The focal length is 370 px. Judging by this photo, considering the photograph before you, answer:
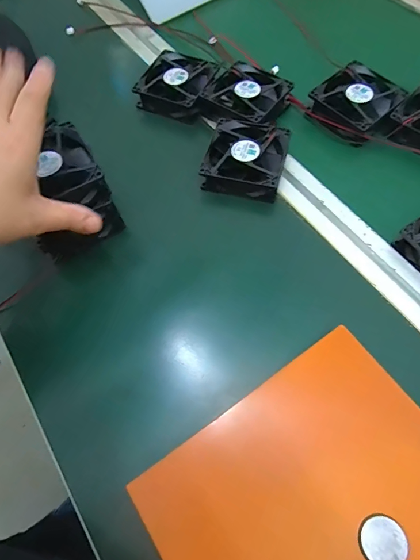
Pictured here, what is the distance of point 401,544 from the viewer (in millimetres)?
228

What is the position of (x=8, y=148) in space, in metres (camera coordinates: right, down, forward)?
(-0.131, -0.086, 0.238)

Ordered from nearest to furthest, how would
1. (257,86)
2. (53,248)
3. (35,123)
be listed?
(35,123) → (53,248) → (257,86)

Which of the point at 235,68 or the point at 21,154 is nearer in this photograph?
the point at 21,154

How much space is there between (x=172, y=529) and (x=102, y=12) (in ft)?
2.123

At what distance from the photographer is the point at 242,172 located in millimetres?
370

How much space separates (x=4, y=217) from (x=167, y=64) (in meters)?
0.314

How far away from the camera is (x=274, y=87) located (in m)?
0.425

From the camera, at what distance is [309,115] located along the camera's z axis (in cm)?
42.9

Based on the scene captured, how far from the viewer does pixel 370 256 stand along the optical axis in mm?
343

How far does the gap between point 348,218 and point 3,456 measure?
0.913 meters

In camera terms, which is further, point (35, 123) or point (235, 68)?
point (235, 68)

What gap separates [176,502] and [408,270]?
0.894 ft

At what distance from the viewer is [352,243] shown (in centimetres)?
34.9

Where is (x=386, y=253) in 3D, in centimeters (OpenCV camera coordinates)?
(16.5, -2.5, 34.3)

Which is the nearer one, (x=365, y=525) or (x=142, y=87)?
(x=365, y=525)

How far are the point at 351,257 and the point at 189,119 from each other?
0.252 metres

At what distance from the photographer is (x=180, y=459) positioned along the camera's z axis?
258 mm

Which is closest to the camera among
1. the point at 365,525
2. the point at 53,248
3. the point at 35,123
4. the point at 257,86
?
the point at 365,525

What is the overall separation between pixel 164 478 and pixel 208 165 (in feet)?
0.927

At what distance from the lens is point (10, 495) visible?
0.804 meters

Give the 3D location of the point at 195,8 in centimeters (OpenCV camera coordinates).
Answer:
(-2.0, -39.5, 53.2)

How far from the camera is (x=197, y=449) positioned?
0.260 m
